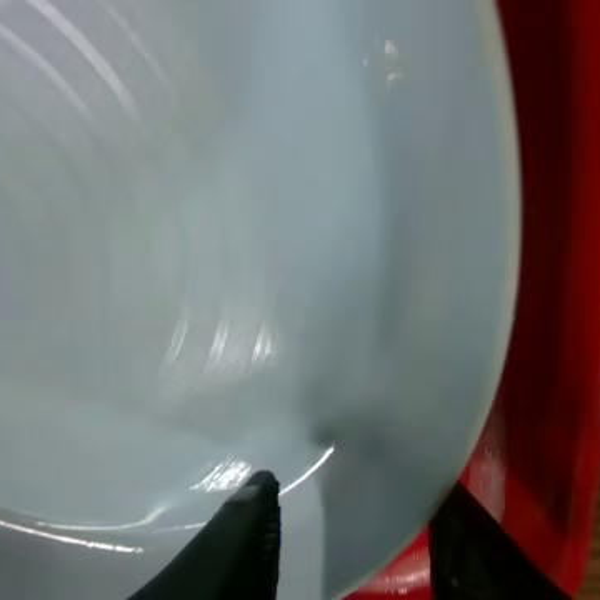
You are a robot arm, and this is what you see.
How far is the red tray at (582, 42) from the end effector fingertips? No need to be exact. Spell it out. three inches
